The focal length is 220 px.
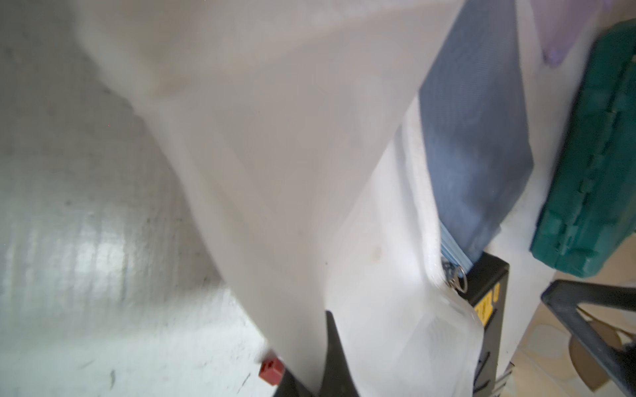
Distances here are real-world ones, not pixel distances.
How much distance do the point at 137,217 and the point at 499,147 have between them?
8.98 inches

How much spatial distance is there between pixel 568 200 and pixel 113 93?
37.7 cm

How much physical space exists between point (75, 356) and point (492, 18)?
243 mm

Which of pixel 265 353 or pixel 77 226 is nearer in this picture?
pixel 77 226

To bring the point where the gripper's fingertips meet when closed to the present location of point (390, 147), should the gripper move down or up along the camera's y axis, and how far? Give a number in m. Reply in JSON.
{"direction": "up", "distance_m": 0.074}

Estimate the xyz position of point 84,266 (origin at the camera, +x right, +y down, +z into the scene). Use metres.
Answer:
(-0.079, 0.022, 0.075)

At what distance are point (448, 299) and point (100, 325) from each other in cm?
20.7

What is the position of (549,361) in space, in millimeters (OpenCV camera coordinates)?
(454, 301, 433)

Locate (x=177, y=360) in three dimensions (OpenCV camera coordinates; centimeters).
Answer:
(-6.3, 7.0, 10.1)

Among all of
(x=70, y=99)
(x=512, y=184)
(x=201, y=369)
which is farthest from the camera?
(x=512, y=184)

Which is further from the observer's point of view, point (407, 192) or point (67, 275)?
point (407, 192)

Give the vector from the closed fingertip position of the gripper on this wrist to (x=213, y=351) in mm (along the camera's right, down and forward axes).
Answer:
(-50, 20, 13)

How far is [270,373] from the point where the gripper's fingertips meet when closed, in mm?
55

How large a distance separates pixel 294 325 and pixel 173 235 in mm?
71

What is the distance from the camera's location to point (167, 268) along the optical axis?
0.288ft

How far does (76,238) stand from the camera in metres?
0.072

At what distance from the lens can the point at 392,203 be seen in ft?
0.397

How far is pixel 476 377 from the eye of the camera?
9.95 inches

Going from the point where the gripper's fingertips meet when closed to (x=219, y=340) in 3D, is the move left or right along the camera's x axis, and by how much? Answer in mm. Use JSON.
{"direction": "left", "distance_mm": 48}

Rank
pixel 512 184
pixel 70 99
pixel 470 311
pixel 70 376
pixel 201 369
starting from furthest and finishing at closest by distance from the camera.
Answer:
pixel 512 184 → pixel 470 311 → pixel 201 369 → pixel 70 376 → pixel 70 99

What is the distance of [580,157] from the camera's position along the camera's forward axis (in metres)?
0.225

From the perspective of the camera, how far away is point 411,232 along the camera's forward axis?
13.7 centimetres

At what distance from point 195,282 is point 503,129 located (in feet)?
0.728

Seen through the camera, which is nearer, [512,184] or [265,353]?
[265,353]

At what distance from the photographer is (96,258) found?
0.076 meters

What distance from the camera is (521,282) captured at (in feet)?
1.023

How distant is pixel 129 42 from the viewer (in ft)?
0.212
